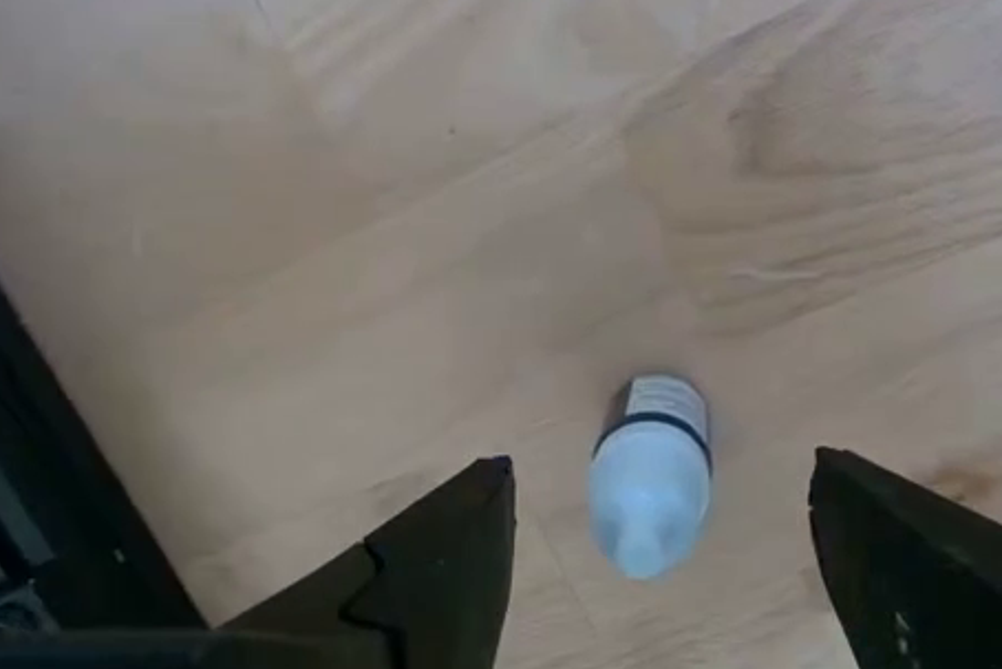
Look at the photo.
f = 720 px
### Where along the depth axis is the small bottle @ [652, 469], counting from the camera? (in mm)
About 98 millimetres

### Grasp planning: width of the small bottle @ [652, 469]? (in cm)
About 1.7 centimetres

